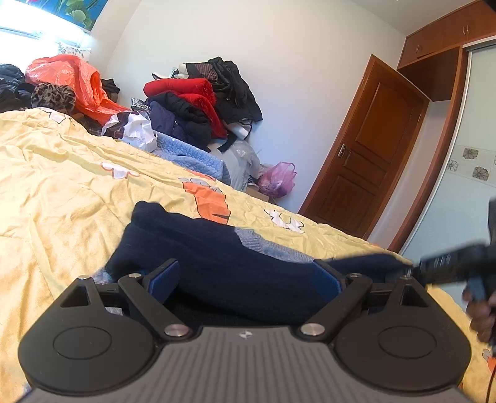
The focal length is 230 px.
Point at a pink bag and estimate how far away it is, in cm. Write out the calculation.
Pixel: (276, 180)
Opposite edges: (270, 167), (286, 195)
Size in the image = sqrt((286 - 270)^2 + (195 - 167)^2) = 32 px
True size: about 28.5 cm
Distance = focal length * true size / size in the image = 230 * 28.5 / 32 = 204.8 cm
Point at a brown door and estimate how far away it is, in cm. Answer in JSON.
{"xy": [366, 161], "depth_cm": 212.3}
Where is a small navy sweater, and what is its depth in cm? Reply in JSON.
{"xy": [217, 257], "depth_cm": 23.2}
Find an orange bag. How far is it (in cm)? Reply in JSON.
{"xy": [71, 81], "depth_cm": 50.5}
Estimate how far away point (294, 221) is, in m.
0.52
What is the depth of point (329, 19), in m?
1.71
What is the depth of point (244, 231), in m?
0.34
